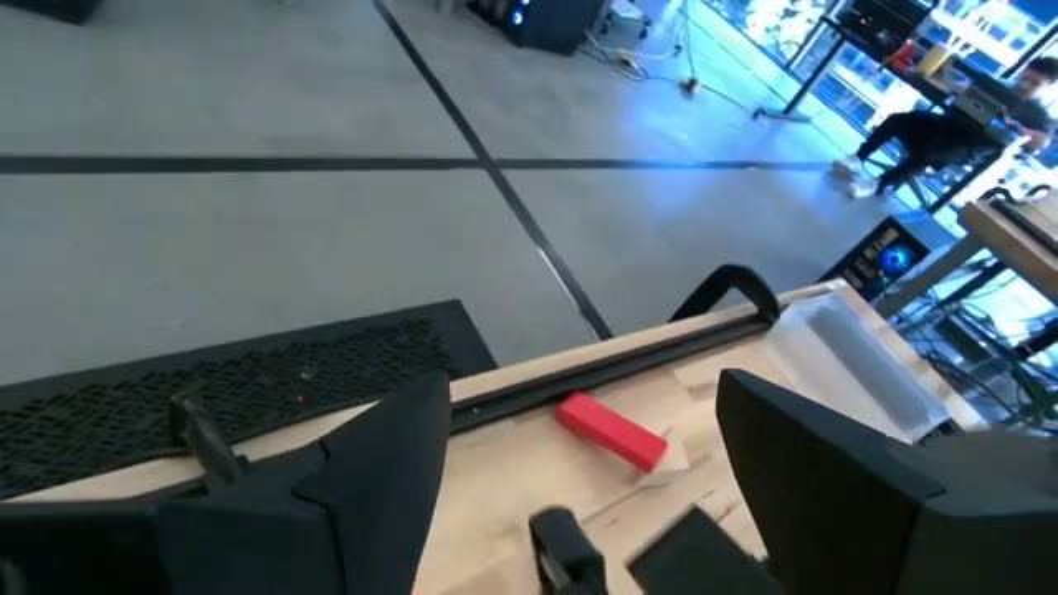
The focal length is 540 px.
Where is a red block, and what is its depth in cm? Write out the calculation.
Position in the image: (586, 415)
Edge pixels: (563, 403), (659, 458)
Span in pixels = sqrt((659 - 563)^2 + (458 - 403)^2) = 111 px
Real span ≈ 8.9 cm
Distance = focal length * real span / span in pixels = 540 * 8.9 / 111 = 43.3 cm
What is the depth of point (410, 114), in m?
2.33
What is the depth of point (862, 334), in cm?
67.1
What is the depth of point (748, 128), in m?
3.99
